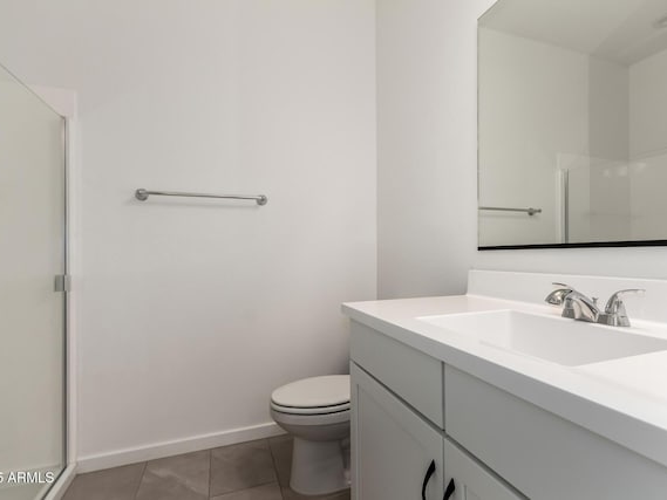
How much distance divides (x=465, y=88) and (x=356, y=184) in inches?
31.1

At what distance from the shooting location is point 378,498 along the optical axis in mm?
862

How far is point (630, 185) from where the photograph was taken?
2.62ft

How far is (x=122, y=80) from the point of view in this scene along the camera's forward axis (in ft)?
5.15

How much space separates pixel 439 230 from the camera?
1.44 metres

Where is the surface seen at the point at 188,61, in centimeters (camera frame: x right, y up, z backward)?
(-68, 89, -166)

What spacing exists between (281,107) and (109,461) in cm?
182

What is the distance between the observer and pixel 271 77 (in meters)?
1.79

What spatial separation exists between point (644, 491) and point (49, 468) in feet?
5.98

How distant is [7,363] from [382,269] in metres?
1.54

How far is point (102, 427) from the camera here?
1.55m

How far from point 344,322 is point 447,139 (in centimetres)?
107

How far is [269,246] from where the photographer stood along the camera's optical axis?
1.79 m

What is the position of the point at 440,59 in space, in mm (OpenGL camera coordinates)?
(449, 801, -1436)

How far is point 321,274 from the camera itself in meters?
1.87

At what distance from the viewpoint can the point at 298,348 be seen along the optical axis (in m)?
1.83

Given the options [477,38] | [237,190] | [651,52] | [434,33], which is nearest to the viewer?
[651,52]

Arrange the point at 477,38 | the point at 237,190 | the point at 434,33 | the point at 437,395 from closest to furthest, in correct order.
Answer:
the point at 437,395 < the point at 477,38 < the point at 434,33 < the point at 237,190

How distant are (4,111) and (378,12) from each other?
1779 mm

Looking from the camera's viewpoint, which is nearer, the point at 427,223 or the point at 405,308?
the point at 405,308

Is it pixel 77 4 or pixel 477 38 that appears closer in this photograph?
pixel 477 38

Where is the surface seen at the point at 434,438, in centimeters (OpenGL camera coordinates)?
(19, -35, -64)

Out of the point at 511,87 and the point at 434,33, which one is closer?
the point at 511,87
